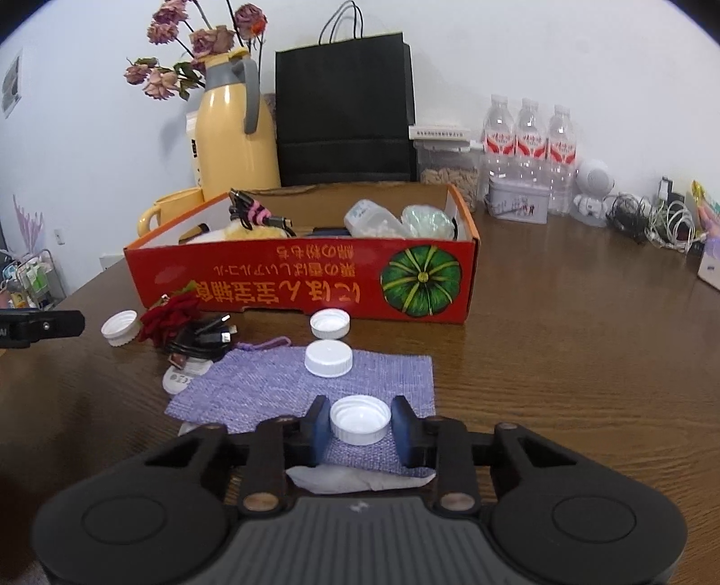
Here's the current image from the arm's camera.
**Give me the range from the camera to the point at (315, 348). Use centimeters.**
Looks like 20.5 cm.

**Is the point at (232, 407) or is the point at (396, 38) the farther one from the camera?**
The farther one is the point at (396, 38).

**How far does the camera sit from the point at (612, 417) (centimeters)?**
The point at (612, 417) sits about 16.4 cm away.

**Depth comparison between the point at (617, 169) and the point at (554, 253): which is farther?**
Probably the point at (617, 169).

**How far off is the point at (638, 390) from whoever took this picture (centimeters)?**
About 17.8 cm from the camera.

